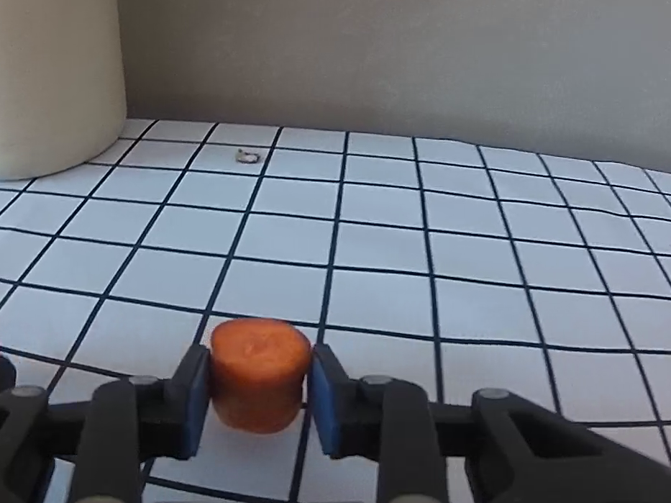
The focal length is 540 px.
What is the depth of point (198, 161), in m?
0.34
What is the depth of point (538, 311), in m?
0.22
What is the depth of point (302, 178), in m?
0.32
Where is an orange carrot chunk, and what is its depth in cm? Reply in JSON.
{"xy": [262, 360], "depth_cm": 13.2}
